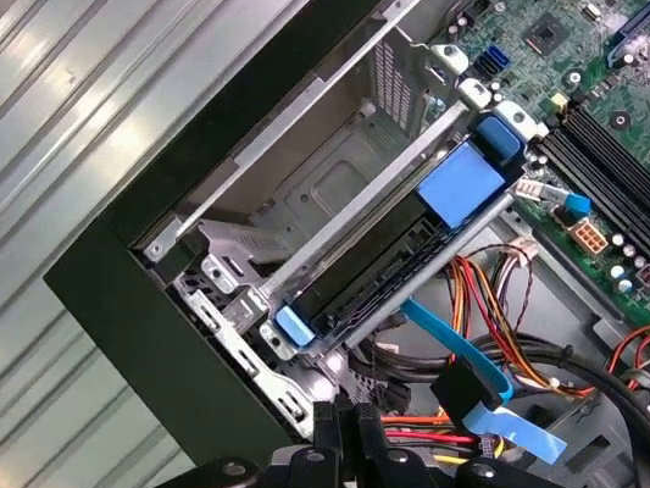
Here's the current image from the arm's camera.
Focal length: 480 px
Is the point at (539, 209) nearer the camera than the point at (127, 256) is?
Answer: No.
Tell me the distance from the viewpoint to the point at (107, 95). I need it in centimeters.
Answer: Approximately 37.1 centimetres.
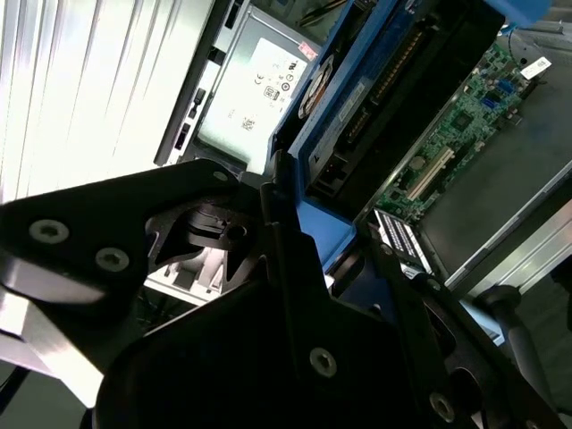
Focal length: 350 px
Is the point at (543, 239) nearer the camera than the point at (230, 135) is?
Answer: No.
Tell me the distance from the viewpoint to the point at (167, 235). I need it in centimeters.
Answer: Approximately 9.6 centimetres.
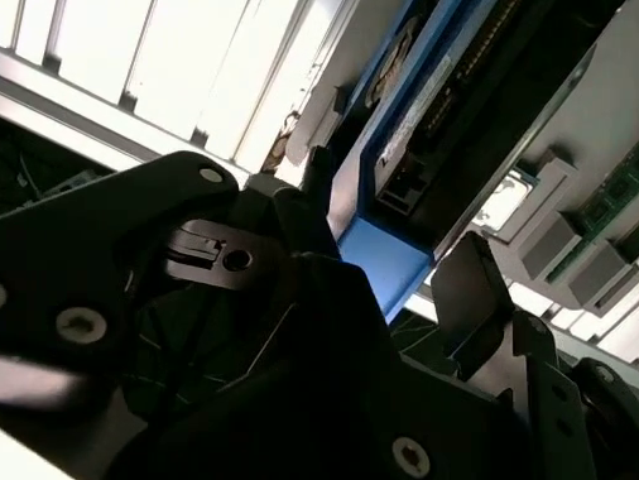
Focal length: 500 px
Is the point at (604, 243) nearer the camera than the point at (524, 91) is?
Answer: No.
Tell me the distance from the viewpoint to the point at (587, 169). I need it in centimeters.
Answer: Approximately 25.5 centimetres.
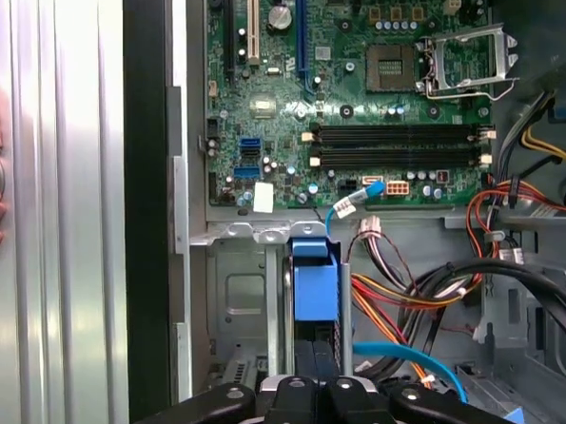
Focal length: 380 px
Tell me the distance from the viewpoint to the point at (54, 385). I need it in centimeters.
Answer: Approximately 34.2 centimetres.
